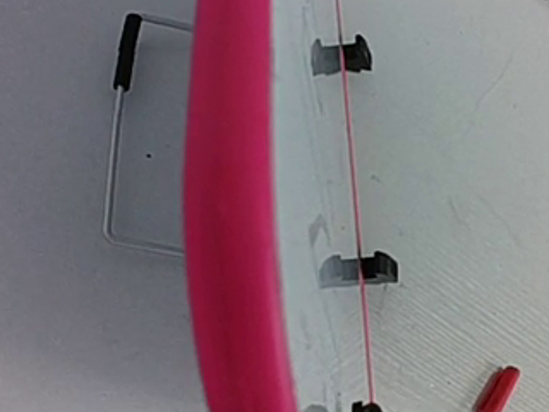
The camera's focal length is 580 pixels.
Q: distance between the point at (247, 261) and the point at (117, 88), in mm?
324 millimetres
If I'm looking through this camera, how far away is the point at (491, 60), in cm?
46.2 centimetres
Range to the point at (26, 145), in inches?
12.8 inches
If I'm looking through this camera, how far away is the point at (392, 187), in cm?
38.6 centimetres
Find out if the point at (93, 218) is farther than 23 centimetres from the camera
yep
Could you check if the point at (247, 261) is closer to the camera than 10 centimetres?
yep
